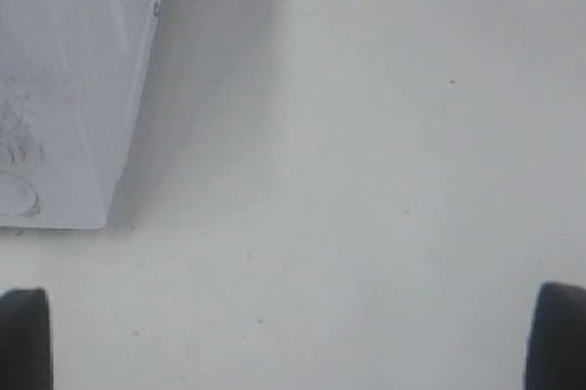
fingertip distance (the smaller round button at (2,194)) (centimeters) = 28.8
